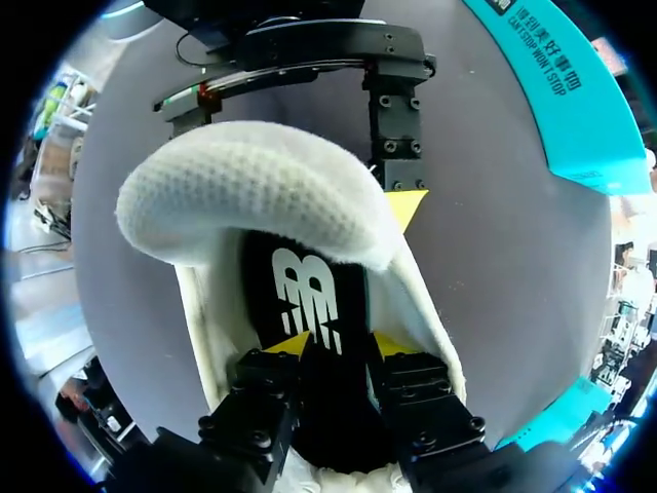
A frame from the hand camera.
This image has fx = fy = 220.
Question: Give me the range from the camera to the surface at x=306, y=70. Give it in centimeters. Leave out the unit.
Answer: 6.9

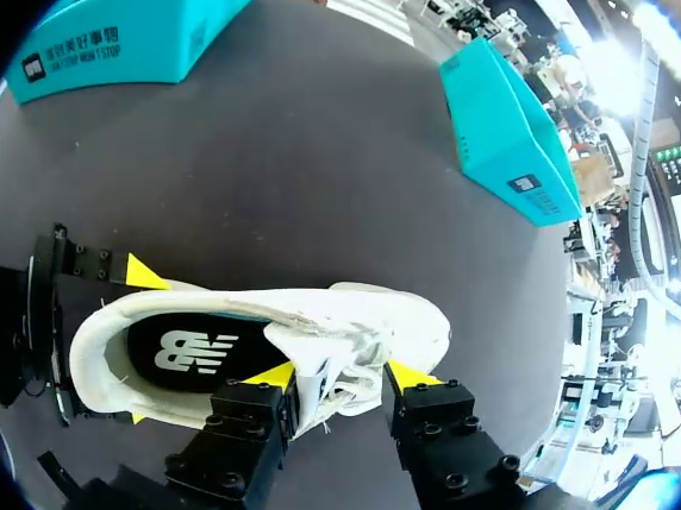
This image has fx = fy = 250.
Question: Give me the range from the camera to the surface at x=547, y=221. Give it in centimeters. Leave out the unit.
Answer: 45.3

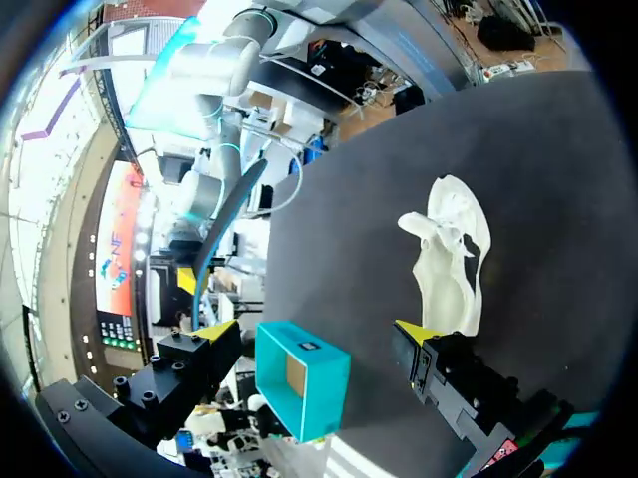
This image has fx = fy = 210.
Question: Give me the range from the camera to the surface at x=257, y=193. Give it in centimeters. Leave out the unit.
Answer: 300.0

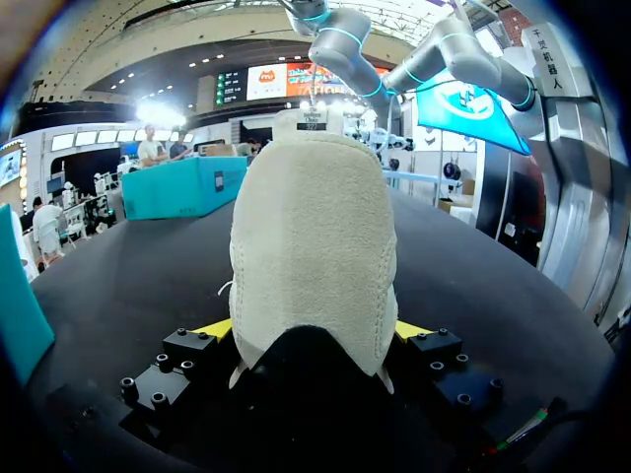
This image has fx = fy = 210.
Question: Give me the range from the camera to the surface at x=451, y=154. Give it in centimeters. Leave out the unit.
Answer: 289.9

